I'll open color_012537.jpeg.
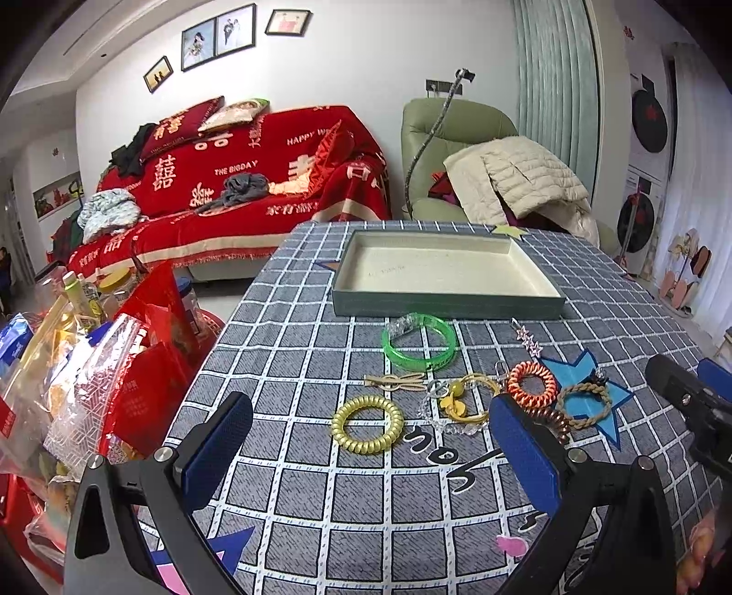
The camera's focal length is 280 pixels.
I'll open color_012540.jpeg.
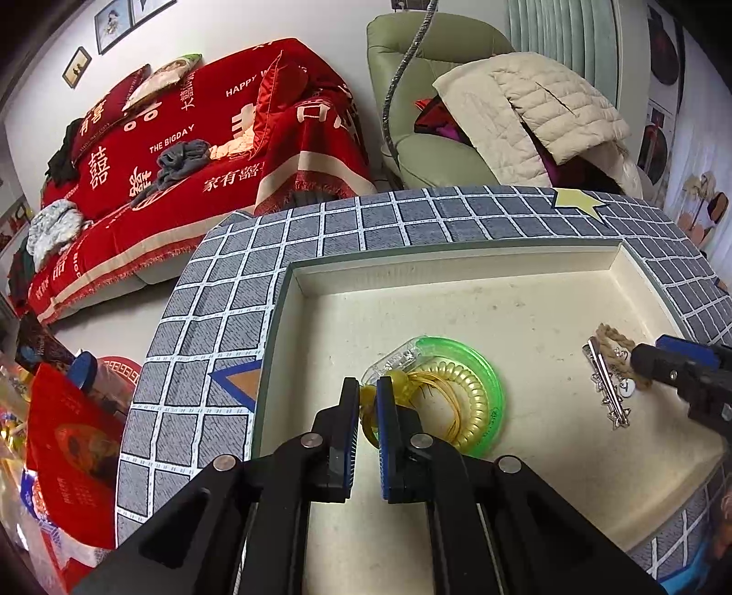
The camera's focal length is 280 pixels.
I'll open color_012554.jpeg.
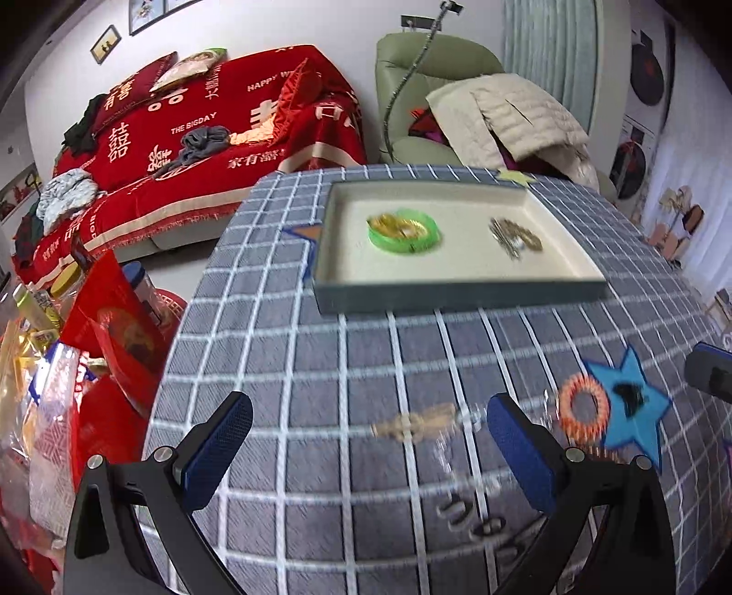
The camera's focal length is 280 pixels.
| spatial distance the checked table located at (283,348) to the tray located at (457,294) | 14.1 centimetres |
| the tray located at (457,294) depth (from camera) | 21.4 centimetres |
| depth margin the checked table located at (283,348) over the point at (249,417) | 10.7 centimetres |
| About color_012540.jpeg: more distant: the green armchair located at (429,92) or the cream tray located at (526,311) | the green armchair |
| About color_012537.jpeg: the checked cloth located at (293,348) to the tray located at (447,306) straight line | 17.3 centimetres |
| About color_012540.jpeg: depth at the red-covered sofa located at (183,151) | 86.6 centimetres |
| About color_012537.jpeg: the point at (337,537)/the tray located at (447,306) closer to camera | the point at (337,537) |
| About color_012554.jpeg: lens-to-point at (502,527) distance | 11.6 centimetres |
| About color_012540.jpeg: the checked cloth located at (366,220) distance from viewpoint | 27.6 centimetres |
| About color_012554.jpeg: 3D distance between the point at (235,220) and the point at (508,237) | 35.3 centimetres |
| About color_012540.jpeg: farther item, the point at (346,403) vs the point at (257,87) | the point at (257,87) |
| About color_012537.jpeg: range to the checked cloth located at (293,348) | 28.5 centimetres |
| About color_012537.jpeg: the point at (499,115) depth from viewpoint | 121.0 centimetres |
